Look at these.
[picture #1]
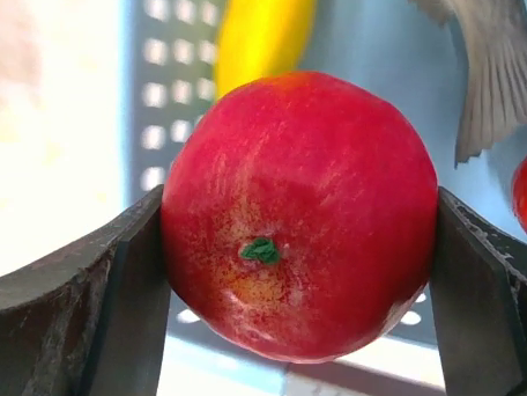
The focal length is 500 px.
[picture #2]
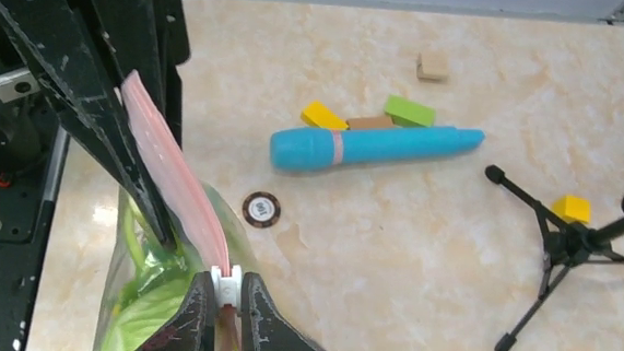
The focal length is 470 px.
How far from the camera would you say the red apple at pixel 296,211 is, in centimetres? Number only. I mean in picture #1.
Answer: 10.4
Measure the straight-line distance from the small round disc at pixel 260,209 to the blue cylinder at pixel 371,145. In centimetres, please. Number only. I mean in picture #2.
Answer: 13.4
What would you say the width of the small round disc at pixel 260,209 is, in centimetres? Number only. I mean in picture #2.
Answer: 4.0
